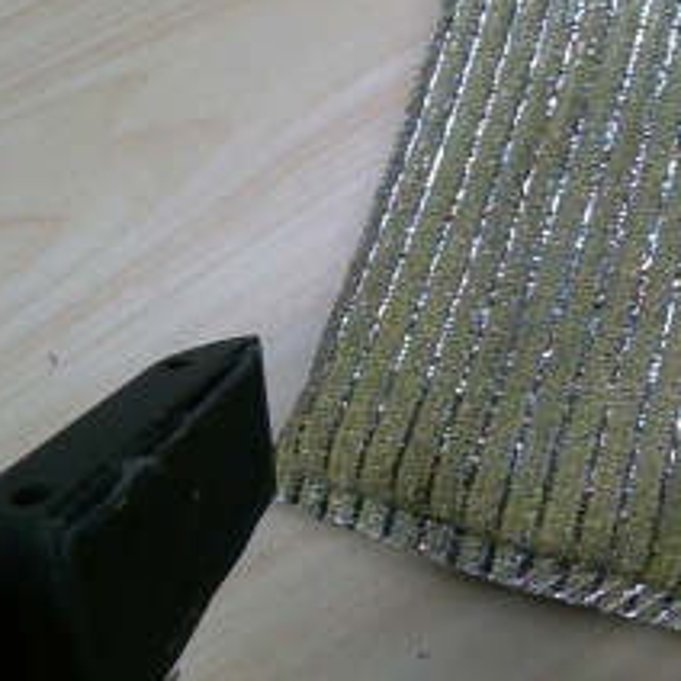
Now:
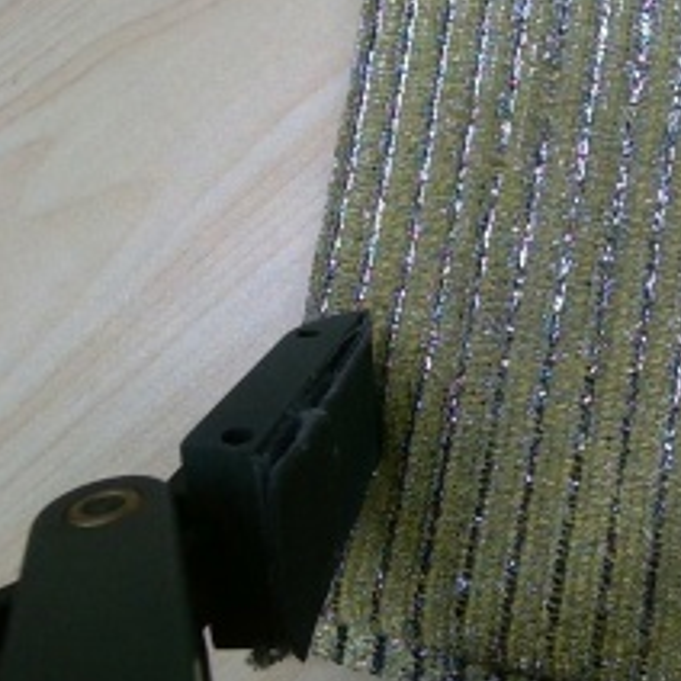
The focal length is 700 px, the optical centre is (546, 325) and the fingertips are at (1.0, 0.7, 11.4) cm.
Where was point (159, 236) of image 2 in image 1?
[231, 165]
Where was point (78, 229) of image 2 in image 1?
[160, 152]
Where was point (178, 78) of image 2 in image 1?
[263, 38]
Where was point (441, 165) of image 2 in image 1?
[494, 128]
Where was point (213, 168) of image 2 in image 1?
[285, 116]
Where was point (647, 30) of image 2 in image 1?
[673, 42]
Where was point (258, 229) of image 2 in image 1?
[319, 169]
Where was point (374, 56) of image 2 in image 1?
[449, 36]
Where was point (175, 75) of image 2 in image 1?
[261, 35]
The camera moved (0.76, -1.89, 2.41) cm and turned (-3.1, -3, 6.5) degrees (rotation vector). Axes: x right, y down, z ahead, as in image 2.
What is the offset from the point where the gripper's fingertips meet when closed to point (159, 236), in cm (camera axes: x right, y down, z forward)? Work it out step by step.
In image 1: (231, 165)
Lens distortion: small
Corrected for the turn = (231, 165) rotated by (3.1, 3, -6.5) degrees = (253, 163)
Parallax in x = 253 - 159 = 94 px
Pixels from centre = 253 - 546 = -293 px
Depth = (focal length * move right - pixels from centre * move ahead) / parallax = (700 * 0.76 - (-293) * 2.41) / 94 = (532 - (-706.13)) / 94 = 1238.13 / 94 = 13.2 cm
Right of the camera = (x - centre x) * depth / focal length = (159 - 546) * 13.2 / 700 = -7.3 cm
Down from the camera = (y - centre y) * depth / focal length = (236 - 325) * 13.2 / 700 = -1.7 cm
From the fingertips = (right, down, depth) - fingertips = (-7.3, -1.7, 13.2) - (1.0, 0.7, 11.4) = (-8.3, -2.4, 1.8) cm
Between the fingers? no
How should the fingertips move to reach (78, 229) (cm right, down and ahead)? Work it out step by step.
In image 1: (160, 152)
Lens distortion: small
Corrected for the turn = (160, 152) rotated by (3.1, 3, -6.5) degrees = (183, 159)
Parallax in x = 183 - 78 = 105 px
Pixels from centre = 183 - 546 = -363 px
Depth = (focal length * move right - pixels from centre * move ahead) / parallax = (700 * 0.76 - (-363) * 2.41) / 105 = (532 - (-874.83)) / 105 = 1406.83 / 105 = 13.4 cm
Right of the camera = (x - centre x) * depth / focal length = (78 - 546) * 13.4 / 700 = -9.0 cm
Down from the camera = (y - centre y) * depth / focal length = (229 - 325) * 13.4 / 700 = -1.8 cm
From the fingertips = (right, down, depth) - fingertips = (-9.0, -1.8, 13.4) - (1.0, 0.7, 11.4) = (-10.0, -2.5, 2.0) cm
Between the fingers? no
